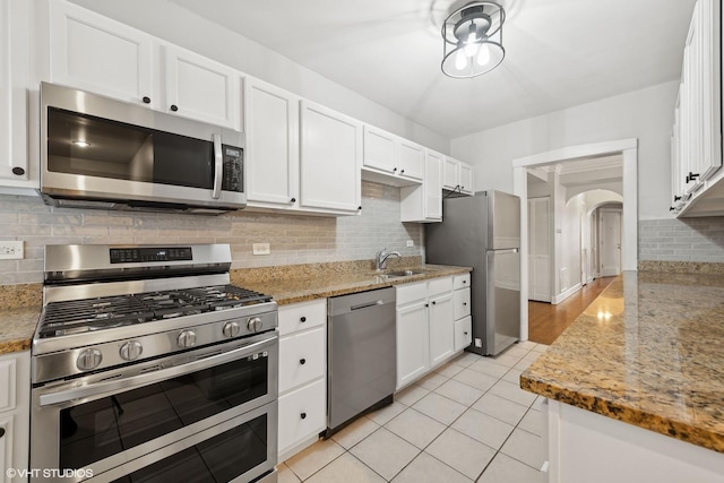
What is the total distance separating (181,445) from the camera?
125cm

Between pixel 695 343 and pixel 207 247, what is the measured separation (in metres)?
2.19

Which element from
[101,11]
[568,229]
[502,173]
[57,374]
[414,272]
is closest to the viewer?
[57,374]

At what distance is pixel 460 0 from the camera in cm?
181

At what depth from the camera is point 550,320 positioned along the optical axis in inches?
179

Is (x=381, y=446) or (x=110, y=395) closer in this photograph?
(x=110, y=395)

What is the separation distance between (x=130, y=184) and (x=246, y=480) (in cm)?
150

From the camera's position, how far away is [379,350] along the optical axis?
214 centimetres

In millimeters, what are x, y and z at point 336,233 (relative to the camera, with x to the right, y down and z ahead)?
(-231, -72, 2746)

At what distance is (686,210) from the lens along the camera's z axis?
2.13 m

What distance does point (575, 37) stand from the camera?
2.17m

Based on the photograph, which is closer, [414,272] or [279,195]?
[279,195]

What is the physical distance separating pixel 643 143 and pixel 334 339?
340 cm

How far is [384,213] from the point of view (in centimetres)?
320

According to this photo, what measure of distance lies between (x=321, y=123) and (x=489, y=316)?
247cm

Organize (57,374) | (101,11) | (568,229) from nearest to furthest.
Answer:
1. (57,374)
2. (101,11)
3. (568,229)

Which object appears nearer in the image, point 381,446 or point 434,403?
point 381,446

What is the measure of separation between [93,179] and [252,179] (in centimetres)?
74

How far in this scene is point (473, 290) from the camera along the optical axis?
3221 mm

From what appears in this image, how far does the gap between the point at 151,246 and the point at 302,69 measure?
72.8 inches

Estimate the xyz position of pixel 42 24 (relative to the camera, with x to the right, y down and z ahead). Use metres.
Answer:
(-1.33, -0.90, 1.26)

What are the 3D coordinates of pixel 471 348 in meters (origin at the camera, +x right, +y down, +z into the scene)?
(1.18, 1.16, 3.28)

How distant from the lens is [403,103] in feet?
10.5
